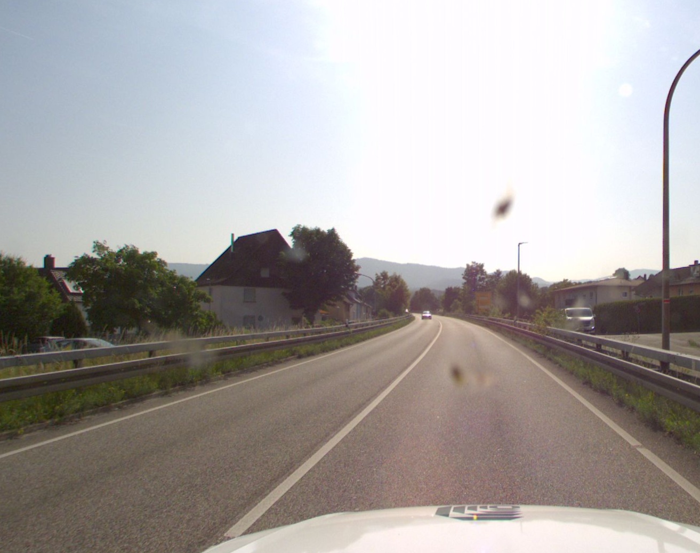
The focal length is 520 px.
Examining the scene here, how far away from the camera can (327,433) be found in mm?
6622

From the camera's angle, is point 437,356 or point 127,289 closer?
point 437,356

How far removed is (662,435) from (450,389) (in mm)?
4674

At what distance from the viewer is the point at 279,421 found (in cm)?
773

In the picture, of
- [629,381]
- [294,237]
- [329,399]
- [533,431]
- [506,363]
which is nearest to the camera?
[533,431]

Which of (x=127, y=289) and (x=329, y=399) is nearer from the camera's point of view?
(x=329, y=399)

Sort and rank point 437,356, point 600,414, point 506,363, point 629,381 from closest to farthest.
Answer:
point 600,414
point 629,381
point 506,363
point 437,356

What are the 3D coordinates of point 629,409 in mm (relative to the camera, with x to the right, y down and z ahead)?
(4147, 1945, 6896)

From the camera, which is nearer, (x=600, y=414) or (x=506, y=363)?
(x=600, y=414)

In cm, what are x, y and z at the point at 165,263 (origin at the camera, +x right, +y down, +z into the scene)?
(-876, -57, 2886)

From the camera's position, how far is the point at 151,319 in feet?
91.5

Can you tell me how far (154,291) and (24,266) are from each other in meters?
22.9

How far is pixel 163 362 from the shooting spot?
1132 centimetres

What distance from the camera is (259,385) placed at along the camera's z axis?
11.9 metres

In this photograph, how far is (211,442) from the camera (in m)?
6.89

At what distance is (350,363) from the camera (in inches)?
634

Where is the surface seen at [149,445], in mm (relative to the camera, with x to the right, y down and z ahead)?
(-2276, 2006, 6763)

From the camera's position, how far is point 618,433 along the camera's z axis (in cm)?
562

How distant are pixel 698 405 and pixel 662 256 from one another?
383cm

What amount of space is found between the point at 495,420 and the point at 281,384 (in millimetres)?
6183

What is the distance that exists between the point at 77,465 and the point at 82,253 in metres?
23.2

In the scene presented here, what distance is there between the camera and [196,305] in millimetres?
28907

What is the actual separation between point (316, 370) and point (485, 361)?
4.75m
